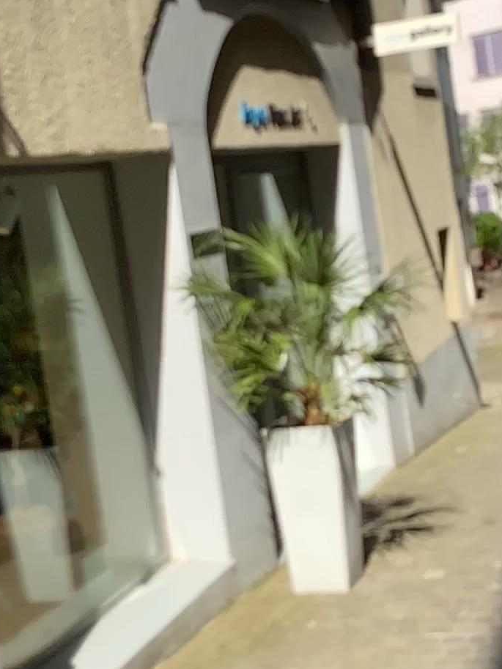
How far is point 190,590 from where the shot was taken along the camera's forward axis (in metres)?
4.82

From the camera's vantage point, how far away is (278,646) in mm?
4300

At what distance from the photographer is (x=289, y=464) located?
192 inches

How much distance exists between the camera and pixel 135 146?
451 cm

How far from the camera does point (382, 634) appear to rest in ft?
14.0

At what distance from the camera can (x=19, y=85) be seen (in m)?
3.85

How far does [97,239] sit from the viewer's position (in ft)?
16.3

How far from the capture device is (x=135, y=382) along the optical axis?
504cm
